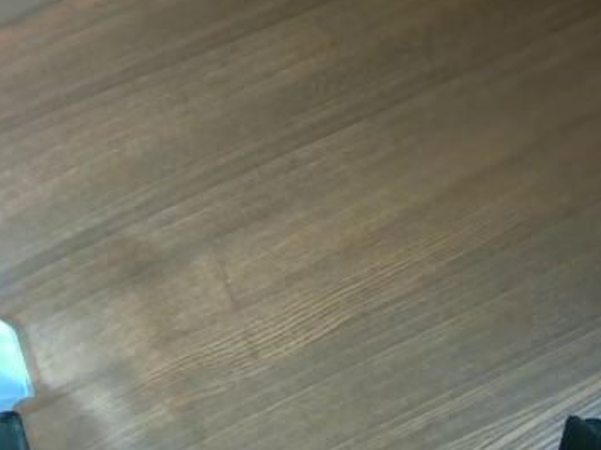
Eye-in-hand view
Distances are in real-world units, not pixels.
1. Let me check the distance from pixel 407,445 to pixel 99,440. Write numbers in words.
twenty-two centimetres
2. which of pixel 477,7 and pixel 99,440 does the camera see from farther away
pixel 477,7
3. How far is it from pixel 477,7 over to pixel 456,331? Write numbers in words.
twenty-nine centimetres
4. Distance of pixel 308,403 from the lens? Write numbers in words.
thirty-nine centimetres
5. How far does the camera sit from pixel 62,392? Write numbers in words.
forty-one centimetres
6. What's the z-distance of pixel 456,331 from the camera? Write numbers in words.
forty centimetres
